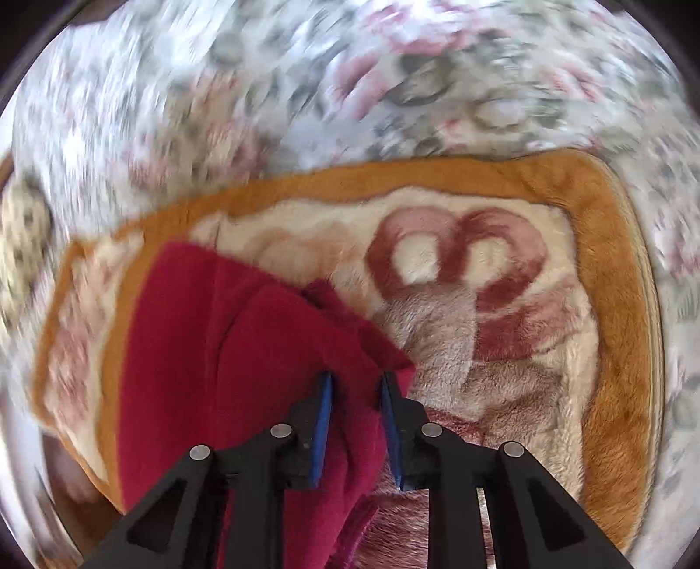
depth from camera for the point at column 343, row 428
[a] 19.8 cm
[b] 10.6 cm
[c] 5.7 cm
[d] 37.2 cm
[b]
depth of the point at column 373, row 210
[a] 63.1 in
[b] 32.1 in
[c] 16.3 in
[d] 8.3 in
[d]
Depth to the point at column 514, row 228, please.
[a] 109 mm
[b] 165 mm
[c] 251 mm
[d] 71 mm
[b]
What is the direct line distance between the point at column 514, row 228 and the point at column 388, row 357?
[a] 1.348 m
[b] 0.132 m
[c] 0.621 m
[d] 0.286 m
[b]
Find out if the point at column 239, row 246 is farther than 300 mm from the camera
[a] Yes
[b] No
[b]
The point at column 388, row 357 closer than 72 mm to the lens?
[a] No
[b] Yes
[a]
